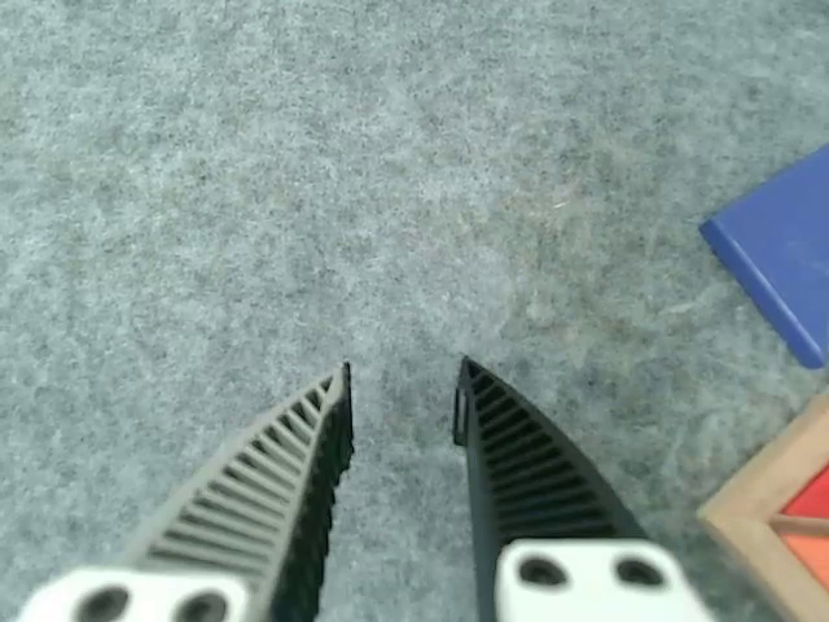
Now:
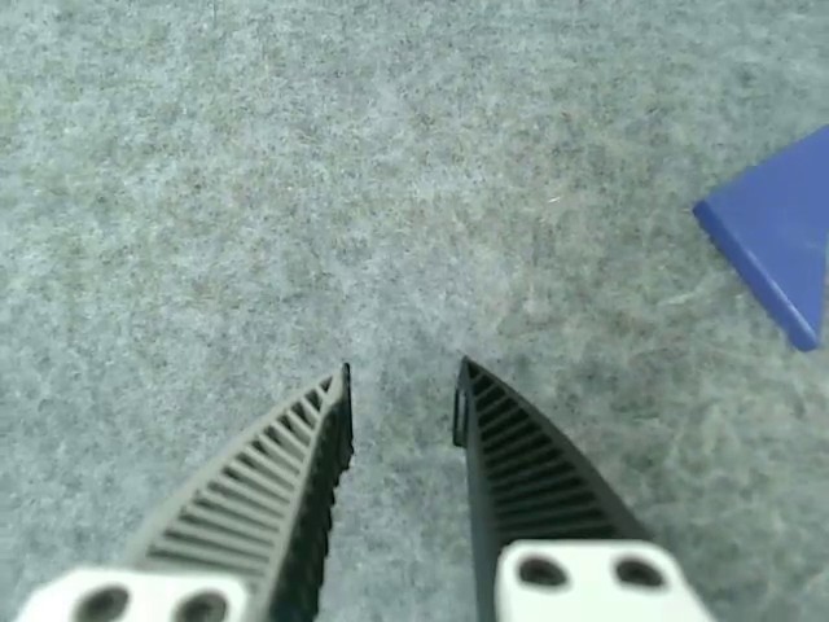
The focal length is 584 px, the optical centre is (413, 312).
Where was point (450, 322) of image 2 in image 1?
[453, 323]
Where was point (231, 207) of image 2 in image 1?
[236, 200]
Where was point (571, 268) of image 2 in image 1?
[575, 274]
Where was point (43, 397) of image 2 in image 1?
[39, 384]
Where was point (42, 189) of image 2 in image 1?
[45, 175]
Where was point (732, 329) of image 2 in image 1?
[732, 340]
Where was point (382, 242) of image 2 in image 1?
[387, 241]
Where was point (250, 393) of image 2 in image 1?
[250, 387]
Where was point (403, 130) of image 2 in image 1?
[411, 129]
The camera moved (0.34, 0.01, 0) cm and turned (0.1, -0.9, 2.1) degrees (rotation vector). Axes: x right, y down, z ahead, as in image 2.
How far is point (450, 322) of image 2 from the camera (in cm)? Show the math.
Same point in image 1: (453, 323)
Lens distortion: small
With the camera's turn undone = (453, 323) rotated by (-0.1, 0.9, -2.1) degrees = (463, 322)
Parallax in x = 463 − 450 = 13 px
Pixels from centre = 463 − 413 = 50 px
Depth = (focal length × move right − pixels from centre × move ahead) / parallax = (584 × 0.34 − 50 × 0) / 13 = (198.56 − 0) / 13 = 198.56 / 13 = 15.3 cm
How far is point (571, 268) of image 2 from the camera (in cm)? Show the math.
Same point in image 1: (575, 274)
Lens distortion: small
With the camera's turn undone = (575, 274) rotated by (-0.1, 0.9, -2.1) degrees = (583, 269)
Parallax in x = 583 − 571 = 12 px
Pixels from centre = 583 − 413 = 170 px
Depth = (focal length × move right − pixels from centre × move ahead) / parallax = (584 × 0.34 − 170 × 0) / 12 = (198.56 − 0) / 12 = 198.56 / 12 = 16.5 cm
